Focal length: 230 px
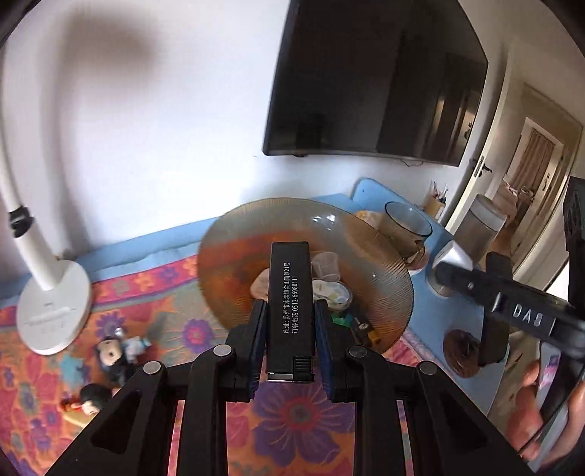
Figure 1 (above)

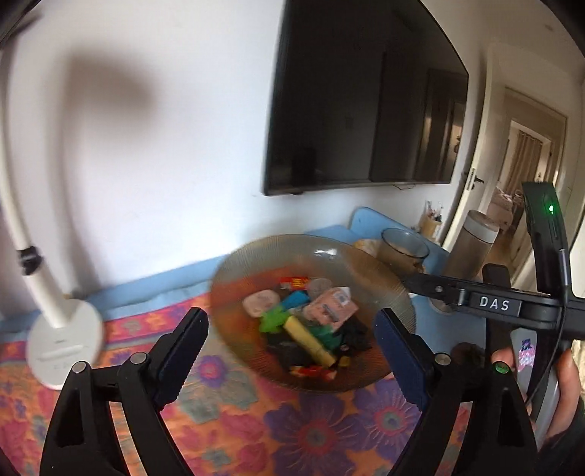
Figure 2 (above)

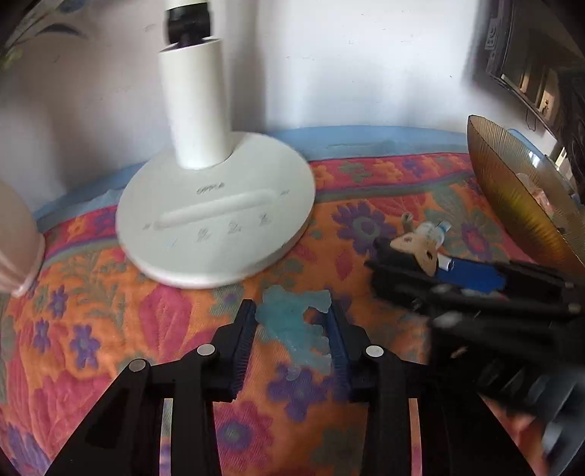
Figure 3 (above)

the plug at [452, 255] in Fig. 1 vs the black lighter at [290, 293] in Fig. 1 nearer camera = The black lighter
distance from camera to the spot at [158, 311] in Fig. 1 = 9.8 inches
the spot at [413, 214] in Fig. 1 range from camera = 16.8 inches
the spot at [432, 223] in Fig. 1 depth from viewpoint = 17.3 inches
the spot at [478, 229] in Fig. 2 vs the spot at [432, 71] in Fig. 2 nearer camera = The spot at [478, 229] in Fig. 2
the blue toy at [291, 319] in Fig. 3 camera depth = 4.8 inches
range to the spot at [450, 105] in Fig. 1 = 19.3 inches
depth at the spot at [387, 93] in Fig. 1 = 13.5 inches
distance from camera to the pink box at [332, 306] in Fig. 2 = 11.9 inches
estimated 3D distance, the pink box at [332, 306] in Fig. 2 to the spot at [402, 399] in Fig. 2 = 6.4 inches
